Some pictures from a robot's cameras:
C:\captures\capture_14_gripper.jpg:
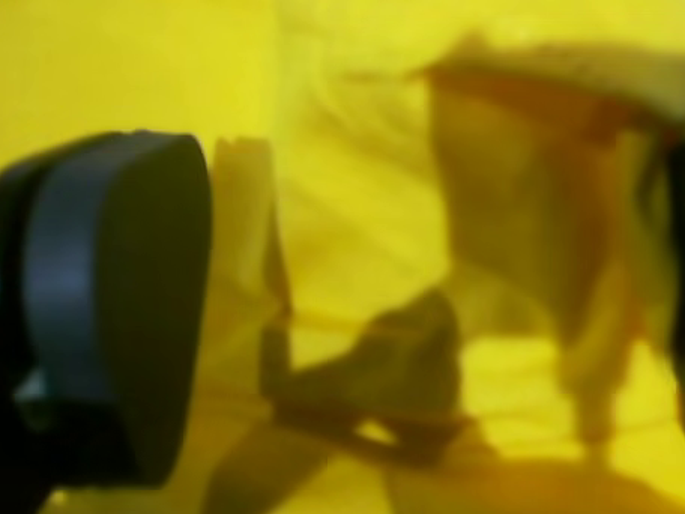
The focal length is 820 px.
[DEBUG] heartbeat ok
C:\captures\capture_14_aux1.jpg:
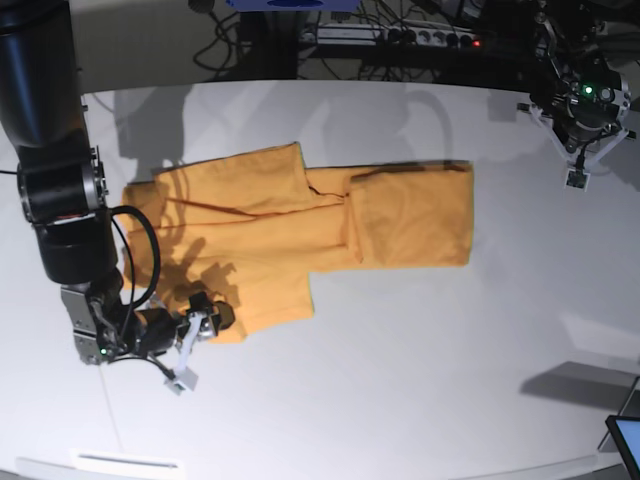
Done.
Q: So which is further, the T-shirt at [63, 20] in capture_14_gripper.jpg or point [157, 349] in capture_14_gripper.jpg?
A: the T-shirt at [63, 20] in capture_14_gripper.jpg
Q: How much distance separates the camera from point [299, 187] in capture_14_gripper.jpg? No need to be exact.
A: 11cm
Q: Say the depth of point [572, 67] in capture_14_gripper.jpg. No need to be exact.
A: 10cm
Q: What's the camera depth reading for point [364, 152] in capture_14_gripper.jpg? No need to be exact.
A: 11cm
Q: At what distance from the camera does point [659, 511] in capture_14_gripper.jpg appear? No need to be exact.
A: 10cm
